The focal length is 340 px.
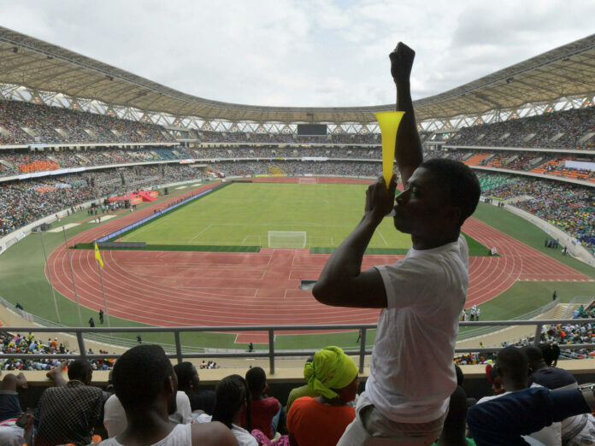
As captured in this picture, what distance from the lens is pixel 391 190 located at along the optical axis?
1.47m

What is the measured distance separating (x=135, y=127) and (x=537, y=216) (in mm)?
60230

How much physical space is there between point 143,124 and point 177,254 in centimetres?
4806

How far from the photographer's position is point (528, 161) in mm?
42375

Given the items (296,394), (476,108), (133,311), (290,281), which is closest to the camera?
(296,394)

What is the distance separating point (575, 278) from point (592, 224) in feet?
32.1

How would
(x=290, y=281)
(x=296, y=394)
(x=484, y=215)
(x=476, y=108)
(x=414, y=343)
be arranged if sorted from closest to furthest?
(x=414, y=343)
(x=296, y=394)
(x=290, y=281)
(x=484, y=215)
(x=476, y=108)

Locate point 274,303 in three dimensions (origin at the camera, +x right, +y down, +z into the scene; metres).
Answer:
(-1.10, 3.93, 16.52)

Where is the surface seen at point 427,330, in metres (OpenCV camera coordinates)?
(0.52, 0.43, 1.36)

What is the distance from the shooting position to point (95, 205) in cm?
3647

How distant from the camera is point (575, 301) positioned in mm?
16328

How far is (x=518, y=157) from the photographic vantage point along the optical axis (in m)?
44.8

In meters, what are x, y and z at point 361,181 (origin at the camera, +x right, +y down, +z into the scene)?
(12.52, -8.15, 66.69)

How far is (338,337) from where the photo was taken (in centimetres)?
1402

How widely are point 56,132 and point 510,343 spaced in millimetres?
50209

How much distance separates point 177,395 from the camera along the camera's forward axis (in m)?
2.72

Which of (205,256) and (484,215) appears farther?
(484,215)

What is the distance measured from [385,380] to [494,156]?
187 feet

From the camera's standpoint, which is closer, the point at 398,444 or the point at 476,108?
the point at 398,444

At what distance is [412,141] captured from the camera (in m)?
2.05

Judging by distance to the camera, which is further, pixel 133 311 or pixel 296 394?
pixel 133 311

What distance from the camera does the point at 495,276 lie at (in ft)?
65.4

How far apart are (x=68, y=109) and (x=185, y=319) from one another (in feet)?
153
